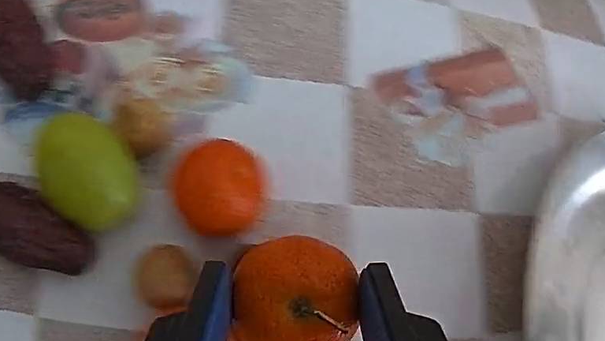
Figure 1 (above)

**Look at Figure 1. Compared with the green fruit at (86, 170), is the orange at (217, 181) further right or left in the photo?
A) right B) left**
A

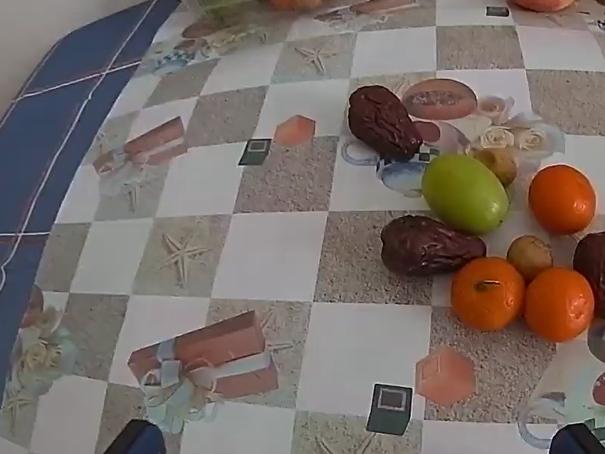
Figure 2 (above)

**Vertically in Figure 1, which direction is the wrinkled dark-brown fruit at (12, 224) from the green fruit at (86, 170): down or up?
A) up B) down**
B

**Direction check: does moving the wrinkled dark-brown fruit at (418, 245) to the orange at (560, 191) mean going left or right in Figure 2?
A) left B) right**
B

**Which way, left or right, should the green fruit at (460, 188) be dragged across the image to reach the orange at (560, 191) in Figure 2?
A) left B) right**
B

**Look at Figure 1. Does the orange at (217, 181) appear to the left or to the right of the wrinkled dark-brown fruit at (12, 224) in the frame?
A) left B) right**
B

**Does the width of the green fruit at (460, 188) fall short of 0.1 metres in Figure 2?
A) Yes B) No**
A

